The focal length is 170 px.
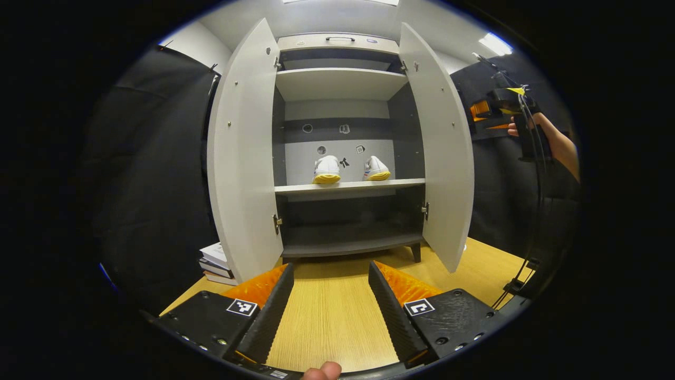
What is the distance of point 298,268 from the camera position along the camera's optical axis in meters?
0.538

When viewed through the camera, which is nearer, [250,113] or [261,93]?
[250,113]

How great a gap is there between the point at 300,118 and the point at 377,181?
46.5cm

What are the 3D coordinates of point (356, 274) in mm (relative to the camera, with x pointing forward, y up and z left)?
(494, -304, -66)

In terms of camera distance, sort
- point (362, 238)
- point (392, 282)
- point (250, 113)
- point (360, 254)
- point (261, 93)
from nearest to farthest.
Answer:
point (392, 282), point (250, 113), point (261, 93), point (362, 238), point (360, 254)

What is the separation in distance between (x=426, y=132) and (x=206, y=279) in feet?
3.145

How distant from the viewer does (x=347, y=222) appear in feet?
2.282

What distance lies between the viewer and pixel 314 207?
71.9 centimetres

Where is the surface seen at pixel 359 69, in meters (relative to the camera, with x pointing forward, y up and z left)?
(0.436, 0.487, -0.084)

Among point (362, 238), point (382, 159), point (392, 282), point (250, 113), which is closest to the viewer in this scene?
point (392, 282)

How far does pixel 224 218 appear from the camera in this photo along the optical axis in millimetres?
208

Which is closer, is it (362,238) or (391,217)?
(362,238)

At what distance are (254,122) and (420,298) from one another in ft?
1.385

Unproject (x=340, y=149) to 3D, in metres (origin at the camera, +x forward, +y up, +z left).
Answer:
(0.699, 0.212, -0.021)

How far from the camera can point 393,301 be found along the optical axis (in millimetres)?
80

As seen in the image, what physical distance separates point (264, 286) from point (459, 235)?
1.295ft

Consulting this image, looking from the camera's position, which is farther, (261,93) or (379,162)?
(379,162)

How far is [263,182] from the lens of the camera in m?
0.380

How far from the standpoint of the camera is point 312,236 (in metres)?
0.557

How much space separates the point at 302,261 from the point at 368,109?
78.5 cm

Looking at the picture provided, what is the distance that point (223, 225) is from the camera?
20.1 centimetres

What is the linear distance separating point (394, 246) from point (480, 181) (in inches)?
34.45

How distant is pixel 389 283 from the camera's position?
0.107 metres
